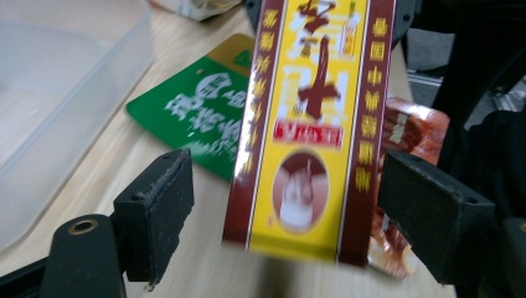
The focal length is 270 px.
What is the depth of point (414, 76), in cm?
131.8
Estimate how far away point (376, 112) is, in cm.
11.0
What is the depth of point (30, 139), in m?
0.14
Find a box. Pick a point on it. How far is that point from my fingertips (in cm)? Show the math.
Where the fingertips would meet: pixel (286, 167), depth ≈ 11.4 cm
Box: pixel (302, 201), depth ≈ 10.9 cm
Forward = object depth - fingertip depth = 10.9 - 11.4 = -0.5 cm
Right of the fingertips ≈ 0.6 cm
Down from the fingertips ≈ 1.4 cm
Total distance = √(forward² + right² + down²) = √((-0.5)² + 0.6² + 1.4²) = 1.6 cm
